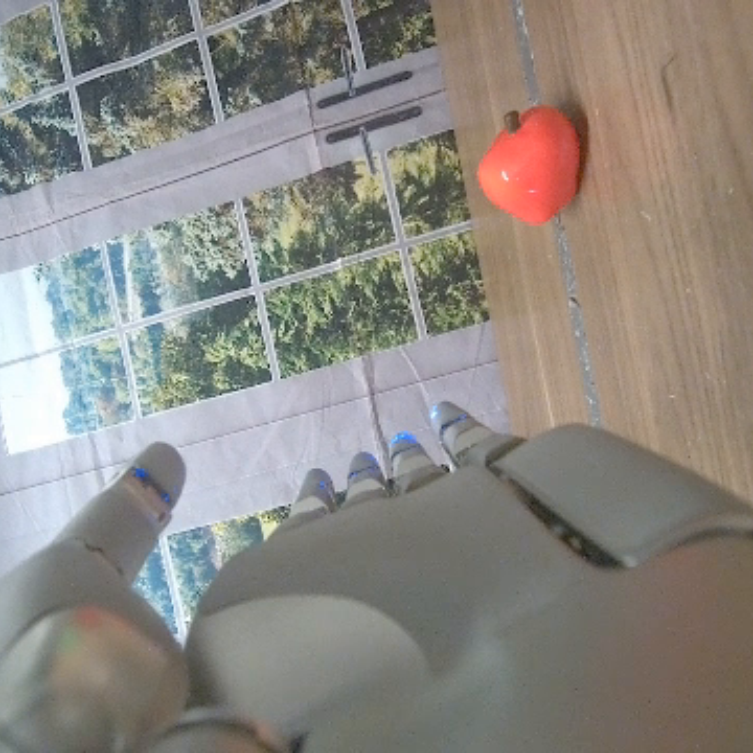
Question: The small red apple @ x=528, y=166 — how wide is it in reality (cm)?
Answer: 5.4 cm

